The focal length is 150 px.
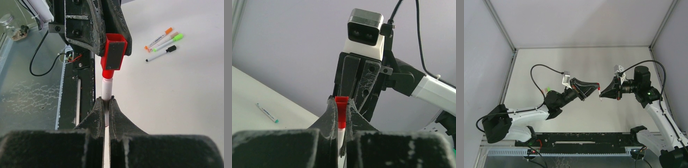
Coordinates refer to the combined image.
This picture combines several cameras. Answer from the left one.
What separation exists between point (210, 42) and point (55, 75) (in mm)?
542

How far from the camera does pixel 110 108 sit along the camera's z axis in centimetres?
11.4

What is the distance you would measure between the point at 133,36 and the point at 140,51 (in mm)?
82

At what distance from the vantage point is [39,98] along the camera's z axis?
54.1 centimetres

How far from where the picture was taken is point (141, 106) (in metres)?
0.426

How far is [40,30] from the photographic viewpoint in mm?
789

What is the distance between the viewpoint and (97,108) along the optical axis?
4.36 inches

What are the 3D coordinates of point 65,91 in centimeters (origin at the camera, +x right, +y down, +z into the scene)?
(-16.2, 2.6, 52.3)

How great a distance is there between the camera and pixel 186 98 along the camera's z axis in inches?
15.90

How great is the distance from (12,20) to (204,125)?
90.5 centimetres

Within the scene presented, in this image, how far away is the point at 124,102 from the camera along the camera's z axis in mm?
446

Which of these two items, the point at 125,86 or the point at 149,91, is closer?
the point at 149,91

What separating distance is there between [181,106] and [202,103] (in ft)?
0.166

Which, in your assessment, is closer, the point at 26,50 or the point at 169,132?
the point at 169,132

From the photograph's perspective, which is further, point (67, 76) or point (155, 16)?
point (155, 16)

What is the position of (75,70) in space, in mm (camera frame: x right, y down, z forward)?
(-137, -49, 561)

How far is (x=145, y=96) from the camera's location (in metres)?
0.439
